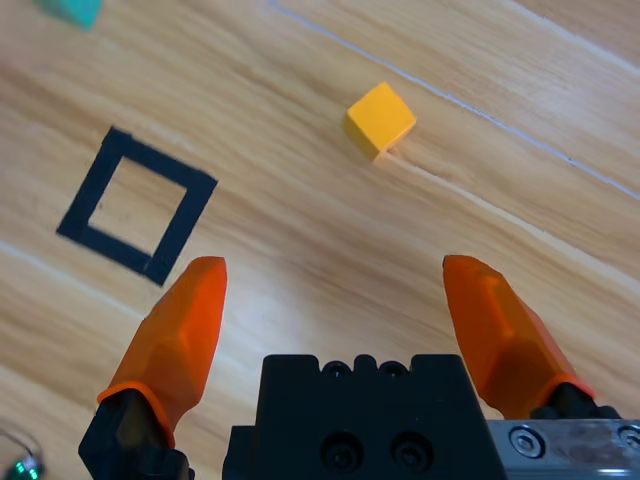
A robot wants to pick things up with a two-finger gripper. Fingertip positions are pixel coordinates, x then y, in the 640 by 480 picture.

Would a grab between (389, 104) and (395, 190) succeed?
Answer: No

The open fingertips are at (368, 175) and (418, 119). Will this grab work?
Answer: Yes

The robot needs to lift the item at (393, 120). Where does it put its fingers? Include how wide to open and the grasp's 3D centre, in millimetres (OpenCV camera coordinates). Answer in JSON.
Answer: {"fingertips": [[348, 166], [407, 96]], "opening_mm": 77, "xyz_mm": [48, -96, 324]}

